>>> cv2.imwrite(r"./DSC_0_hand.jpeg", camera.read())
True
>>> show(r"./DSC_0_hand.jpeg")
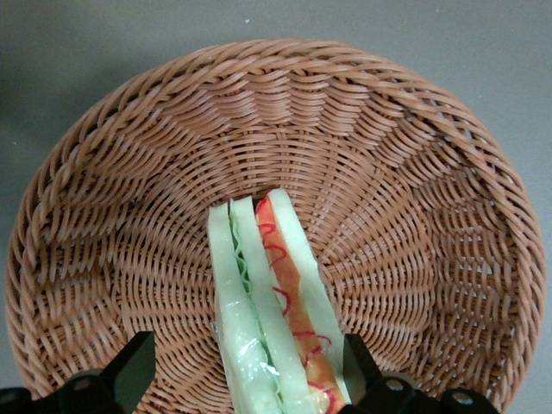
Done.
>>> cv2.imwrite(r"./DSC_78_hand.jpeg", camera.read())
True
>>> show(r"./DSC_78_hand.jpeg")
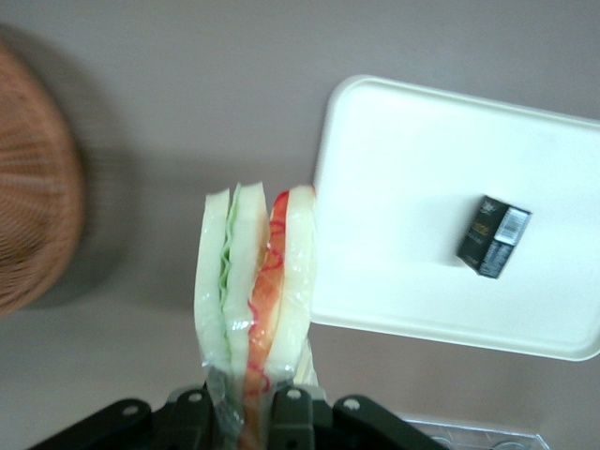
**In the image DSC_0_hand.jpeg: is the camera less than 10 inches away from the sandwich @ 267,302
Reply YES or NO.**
YES.

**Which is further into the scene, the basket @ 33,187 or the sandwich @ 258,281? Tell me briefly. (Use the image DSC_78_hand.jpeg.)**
For the basket @ 33,187 versus the sandwich @ 258,281, the deeper object is the basket.

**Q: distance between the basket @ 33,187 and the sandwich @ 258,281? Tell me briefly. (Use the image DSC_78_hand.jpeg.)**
The real-world distance between the basket @ 33,187 and the sandwich @ 258,281 is approximately 14.1 inches.

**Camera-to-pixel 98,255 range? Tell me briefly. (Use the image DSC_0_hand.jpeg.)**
Pixel 98,255 sits 8.2 inches from the camera.

